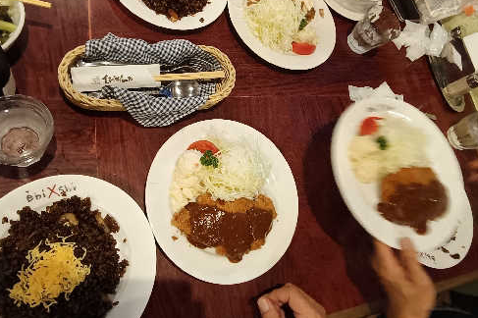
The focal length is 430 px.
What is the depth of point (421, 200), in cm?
58.7
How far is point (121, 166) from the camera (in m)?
0.553
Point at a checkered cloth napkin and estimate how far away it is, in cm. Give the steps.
Pixel: (149, 56)
Opposite edges: (85, 48), (208, 96)
Span in the image = sqrt((208 - 85)**2 + (96 - 48)**2) = 132 px
Physical span ~ 17.8 cm
Depth = focal length * physical span / span in the image = 430 * 17.8 / 132 = 58.0 cm
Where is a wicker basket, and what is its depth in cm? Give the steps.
Pixel: (117, 104)
Opposite edges: (60, 84), (235, 79)
Span in the image = sqrt((235 - 60)**2 + (84 - 79)**2) = 175 px
Physical span ~ 22.5 cm
Depth = focal length * physical span / span in the image = 430 * 22.5 / 175 = 55.3 cm
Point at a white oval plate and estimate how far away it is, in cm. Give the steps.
Pixel: (208, 258)
Opposite edges: (169, 138), (267, 270)
Span in the image = sqrt((267 - 169)**2 + (270 - 138)**2) = 164 px
Physical span ~ 20.9 cm
Depth = focal length * physical span / span in the image = 430 * 20.9 / 164 = 54.8 cm
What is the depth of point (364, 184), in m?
0.584
